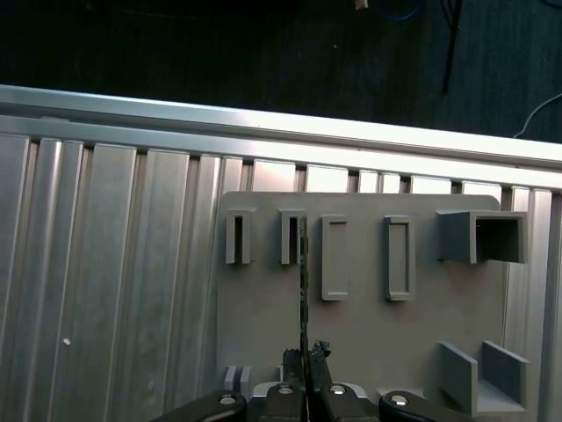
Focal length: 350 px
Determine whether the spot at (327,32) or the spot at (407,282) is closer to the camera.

The spot at (407,282)

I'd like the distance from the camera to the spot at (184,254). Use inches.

10.0 inches

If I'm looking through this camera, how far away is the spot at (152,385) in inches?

9.8 inches

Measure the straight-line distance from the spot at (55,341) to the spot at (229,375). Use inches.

5.1 inches

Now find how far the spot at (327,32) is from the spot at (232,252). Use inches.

42.0 inches

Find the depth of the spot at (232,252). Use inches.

8.9 inches

